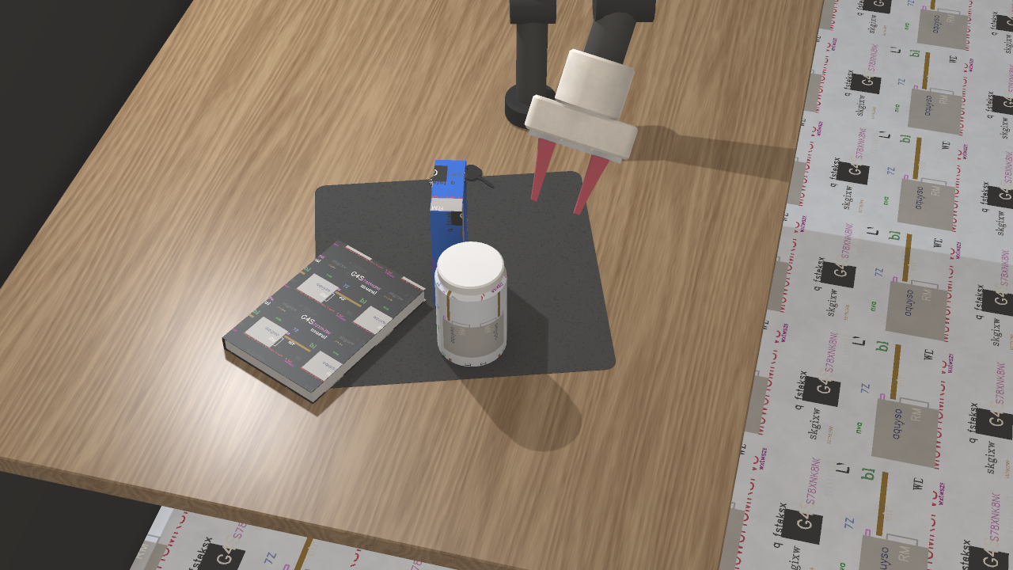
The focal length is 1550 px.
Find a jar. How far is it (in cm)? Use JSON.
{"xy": [471, 304], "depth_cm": 183.5}
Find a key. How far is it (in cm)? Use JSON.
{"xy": [476, 174], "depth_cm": 216.9}
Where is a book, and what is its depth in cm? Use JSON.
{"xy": [324, 321], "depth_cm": 194.7}
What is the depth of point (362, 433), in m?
1.850
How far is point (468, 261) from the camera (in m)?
1.851
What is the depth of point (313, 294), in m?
1.980
